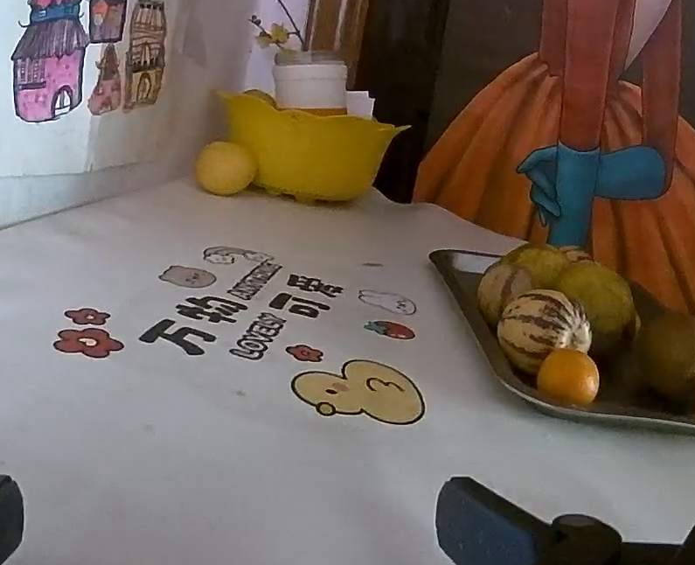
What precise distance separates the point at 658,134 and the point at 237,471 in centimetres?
98.0

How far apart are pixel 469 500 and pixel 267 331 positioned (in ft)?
0.731

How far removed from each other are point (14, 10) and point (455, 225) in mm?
544

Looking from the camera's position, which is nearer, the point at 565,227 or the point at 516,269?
the point at 516,269

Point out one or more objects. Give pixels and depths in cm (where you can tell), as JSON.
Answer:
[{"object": "yellow bowl", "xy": [311, 152], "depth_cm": 65.7}, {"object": "metal tray", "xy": [464, 279]}, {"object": "yellow fruit", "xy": [225, 167], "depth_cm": 63.6}]

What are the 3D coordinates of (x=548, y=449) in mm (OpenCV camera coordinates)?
(94, 73, 279)

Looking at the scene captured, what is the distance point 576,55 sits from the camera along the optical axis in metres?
0.952

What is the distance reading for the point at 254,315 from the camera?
0.354m

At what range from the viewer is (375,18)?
3.247ft

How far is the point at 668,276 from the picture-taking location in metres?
1.013

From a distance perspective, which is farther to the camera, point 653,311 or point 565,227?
point 565,227

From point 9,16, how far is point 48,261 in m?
0.159

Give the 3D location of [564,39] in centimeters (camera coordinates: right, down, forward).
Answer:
(35.8, -38.5, 94.9)

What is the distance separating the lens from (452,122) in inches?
39.94

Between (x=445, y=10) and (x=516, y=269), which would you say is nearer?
(x=516, y=269)

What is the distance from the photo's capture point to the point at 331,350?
0.330 m

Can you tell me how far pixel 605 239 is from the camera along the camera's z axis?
3.336 ft

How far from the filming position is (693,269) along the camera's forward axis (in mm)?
1003
